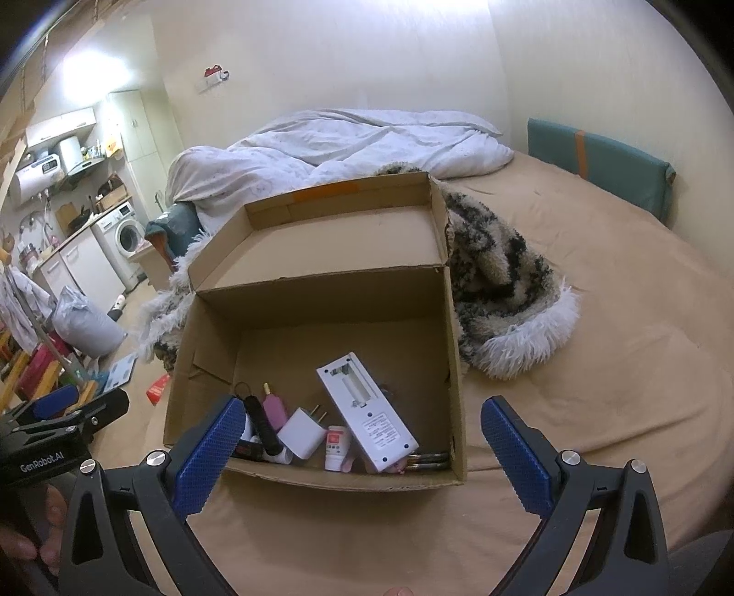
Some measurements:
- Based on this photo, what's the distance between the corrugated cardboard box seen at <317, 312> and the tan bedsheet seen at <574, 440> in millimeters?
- 325 mm
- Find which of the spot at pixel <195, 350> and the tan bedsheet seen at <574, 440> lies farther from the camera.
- the spot at pixel <195, 350>
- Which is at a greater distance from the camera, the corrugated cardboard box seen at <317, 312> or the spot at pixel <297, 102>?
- the spot at pixel <297, 102>
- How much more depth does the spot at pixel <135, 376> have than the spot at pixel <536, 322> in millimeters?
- 857 mm
